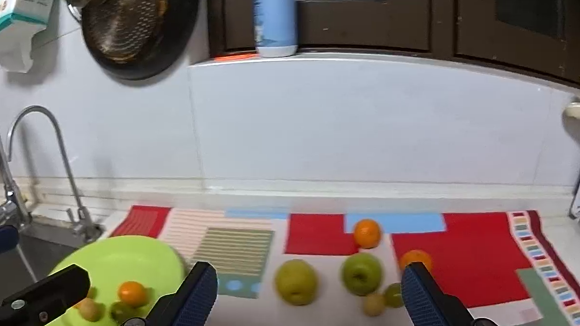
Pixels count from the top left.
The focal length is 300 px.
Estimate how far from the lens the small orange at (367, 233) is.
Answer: 393 millimeters
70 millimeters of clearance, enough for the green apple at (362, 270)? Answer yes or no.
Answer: yes
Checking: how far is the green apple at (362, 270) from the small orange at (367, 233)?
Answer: 88 millimeters
